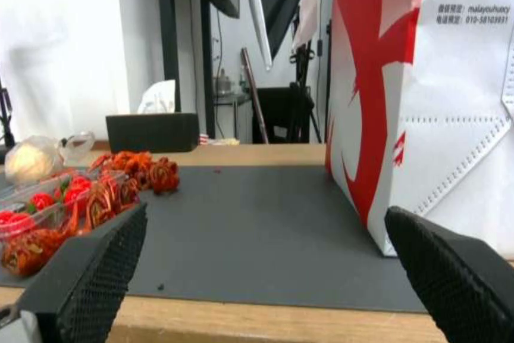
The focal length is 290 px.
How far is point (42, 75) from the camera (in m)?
0.890
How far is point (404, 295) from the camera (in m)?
0.221
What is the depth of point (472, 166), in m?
0.247
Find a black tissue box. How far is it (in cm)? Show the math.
Pixel: (173, 132)
Opposite edges: (108, 134), (198, 131)
Size in pixels = √((198 - 108)² + (134 - 131)²) = 90 px
True size ≈ 24.1 cm
Distance from the camera = focal length · true size / size in pixels = 290 · 24.1 / 90 = 77.7 cm
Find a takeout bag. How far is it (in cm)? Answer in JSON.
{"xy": [427, 105], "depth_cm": 23.9}
